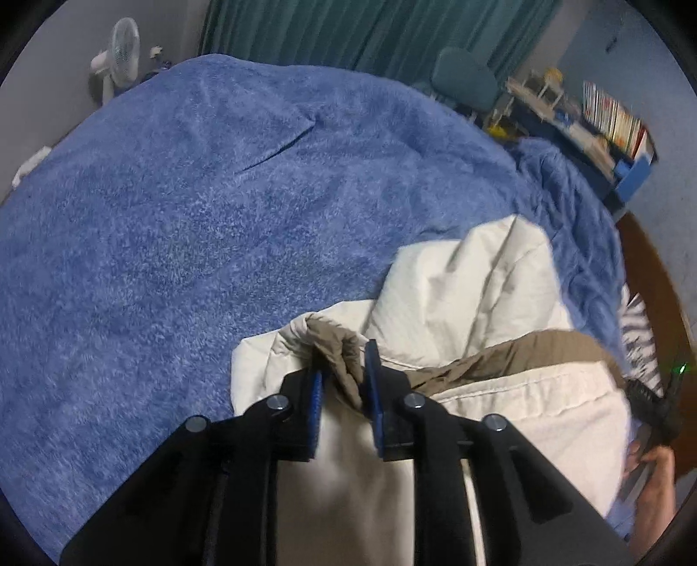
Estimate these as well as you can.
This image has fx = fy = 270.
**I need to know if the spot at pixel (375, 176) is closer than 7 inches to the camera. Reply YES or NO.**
NO

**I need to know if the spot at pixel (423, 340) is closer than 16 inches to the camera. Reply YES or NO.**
YES

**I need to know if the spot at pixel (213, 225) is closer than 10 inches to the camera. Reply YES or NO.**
YES

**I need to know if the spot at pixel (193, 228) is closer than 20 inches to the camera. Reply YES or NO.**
YES

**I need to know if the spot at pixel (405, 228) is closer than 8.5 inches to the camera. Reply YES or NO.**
NO

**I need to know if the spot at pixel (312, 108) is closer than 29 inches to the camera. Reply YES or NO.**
YES

